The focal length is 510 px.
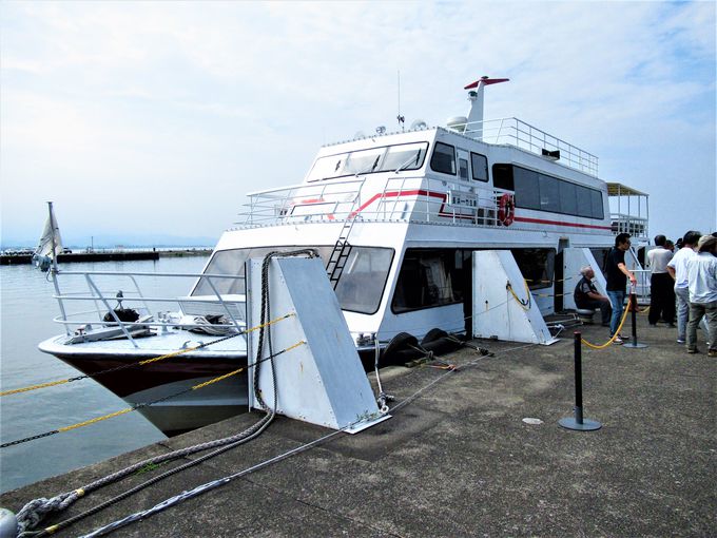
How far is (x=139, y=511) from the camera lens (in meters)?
3.24

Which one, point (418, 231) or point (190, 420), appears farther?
point (418, 231)

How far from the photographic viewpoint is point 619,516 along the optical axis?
3.12m

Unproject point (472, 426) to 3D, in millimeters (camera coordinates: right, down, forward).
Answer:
(1032, 1423, 4629)

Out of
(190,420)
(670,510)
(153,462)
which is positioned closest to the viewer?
(670,510)

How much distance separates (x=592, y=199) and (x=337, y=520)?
603 inches

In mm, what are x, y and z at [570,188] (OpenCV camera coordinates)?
(6032, -2290, 14562)

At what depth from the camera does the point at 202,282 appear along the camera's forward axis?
354 inches

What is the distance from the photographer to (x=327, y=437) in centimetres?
431

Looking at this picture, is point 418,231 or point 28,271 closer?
point 418,231

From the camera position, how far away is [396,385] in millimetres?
5949

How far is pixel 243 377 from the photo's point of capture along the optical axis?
6.09 metres

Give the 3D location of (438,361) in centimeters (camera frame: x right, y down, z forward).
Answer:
(109, 126, 702)

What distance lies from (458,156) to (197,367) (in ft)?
21.8

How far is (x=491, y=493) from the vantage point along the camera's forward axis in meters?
3.41

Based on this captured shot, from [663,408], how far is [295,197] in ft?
22.4

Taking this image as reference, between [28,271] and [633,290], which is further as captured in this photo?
[28,271]

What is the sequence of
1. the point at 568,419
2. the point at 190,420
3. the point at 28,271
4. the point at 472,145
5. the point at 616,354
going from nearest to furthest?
the point at 568,419 < the point at 190,420 < the point at 616,354 < the point at 472,145 < the point at 28,271

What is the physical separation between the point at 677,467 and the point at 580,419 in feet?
2.96

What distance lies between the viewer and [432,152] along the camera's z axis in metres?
9.48

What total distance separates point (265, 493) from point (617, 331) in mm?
7060

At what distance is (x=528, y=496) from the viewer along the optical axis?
132 inches

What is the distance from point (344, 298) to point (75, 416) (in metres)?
7.10
